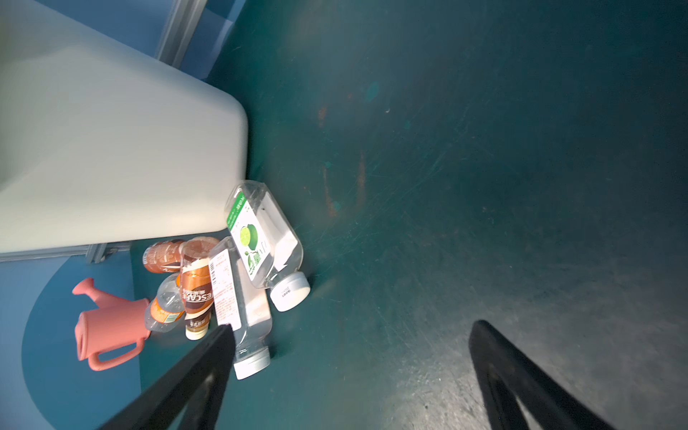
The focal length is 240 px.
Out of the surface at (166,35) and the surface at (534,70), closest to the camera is the surface at (534,70).
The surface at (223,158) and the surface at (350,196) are 8 inches apart.
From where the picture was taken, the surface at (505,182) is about 7 inches away.
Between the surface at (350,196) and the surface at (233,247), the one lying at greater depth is the surface at (233,247).
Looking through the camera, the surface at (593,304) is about 5 inches away.
